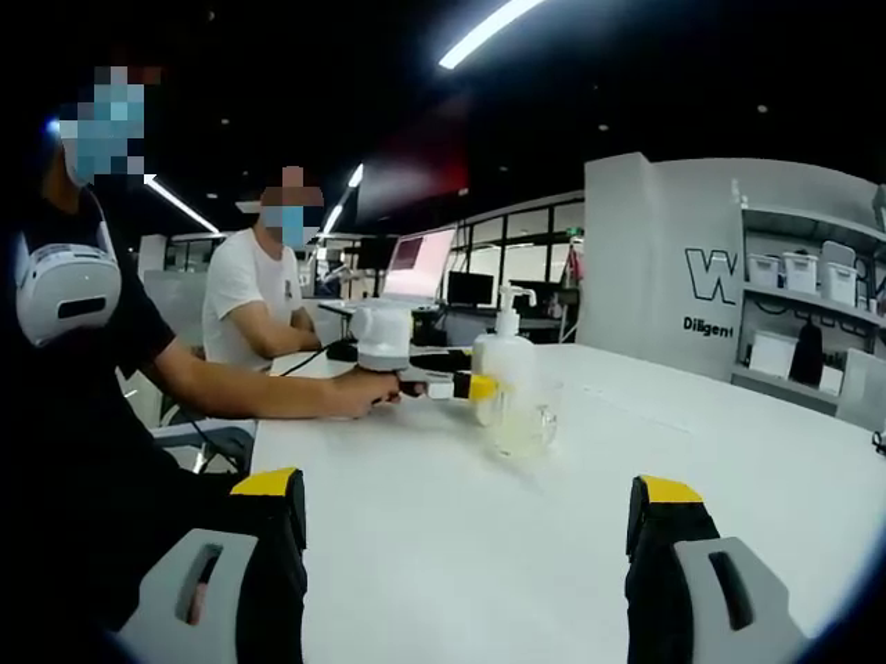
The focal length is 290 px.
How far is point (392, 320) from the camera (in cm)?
32.8
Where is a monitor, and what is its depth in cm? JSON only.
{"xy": [420, 256], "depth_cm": 86.8}
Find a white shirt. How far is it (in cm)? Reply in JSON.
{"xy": [244, 275], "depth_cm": 59.0}
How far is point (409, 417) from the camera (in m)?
0.388
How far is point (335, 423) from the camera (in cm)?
33.8
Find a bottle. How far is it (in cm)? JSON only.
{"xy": [503, 358], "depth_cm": 37.6}
